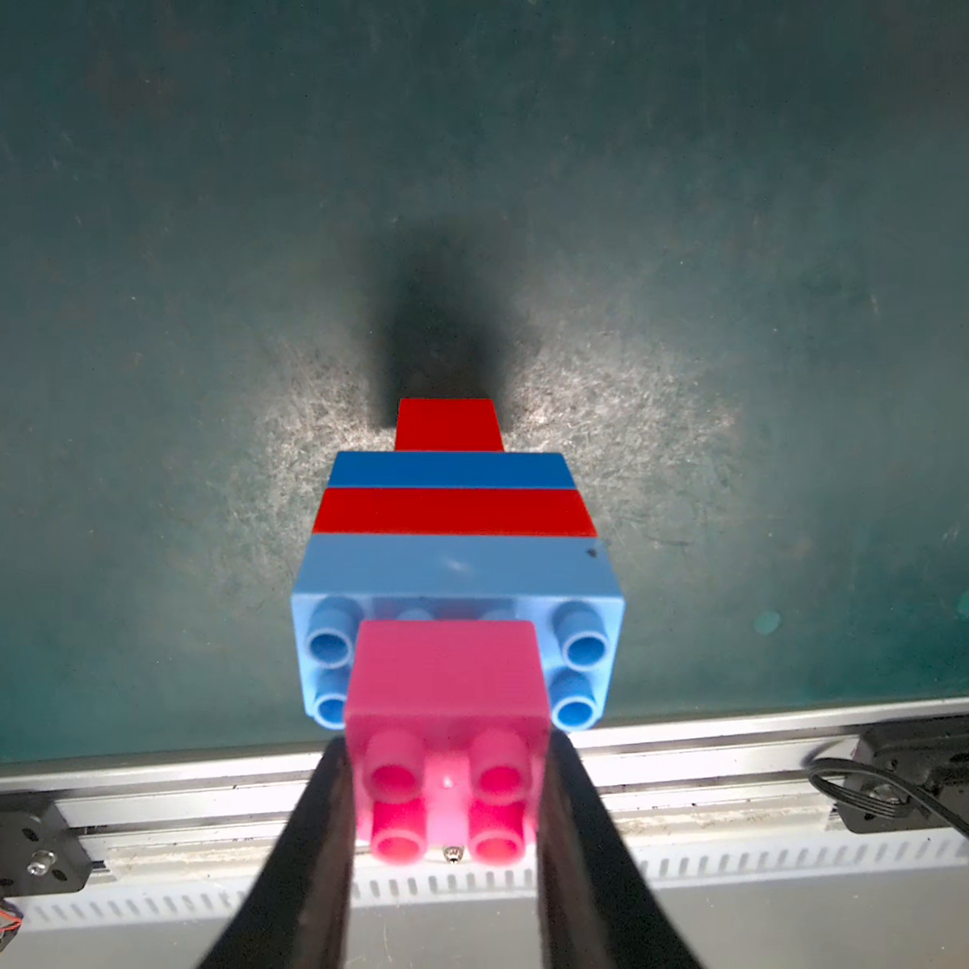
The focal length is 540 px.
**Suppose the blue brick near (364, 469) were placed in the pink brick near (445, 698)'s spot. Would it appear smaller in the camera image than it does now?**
no

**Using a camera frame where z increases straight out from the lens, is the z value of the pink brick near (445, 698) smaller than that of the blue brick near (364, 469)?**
yes

